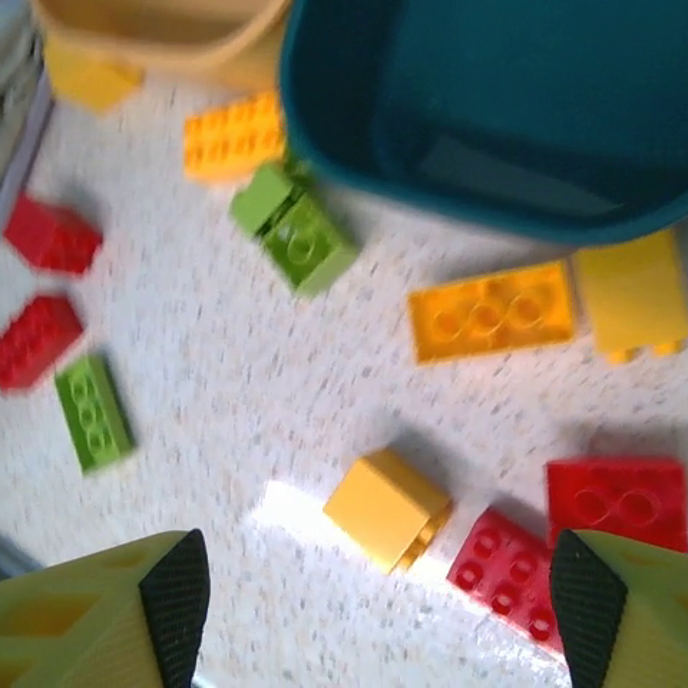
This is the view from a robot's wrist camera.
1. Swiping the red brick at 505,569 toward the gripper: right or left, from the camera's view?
Left.
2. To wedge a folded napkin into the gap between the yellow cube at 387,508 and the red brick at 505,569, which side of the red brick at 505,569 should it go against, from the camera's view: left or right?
Left.
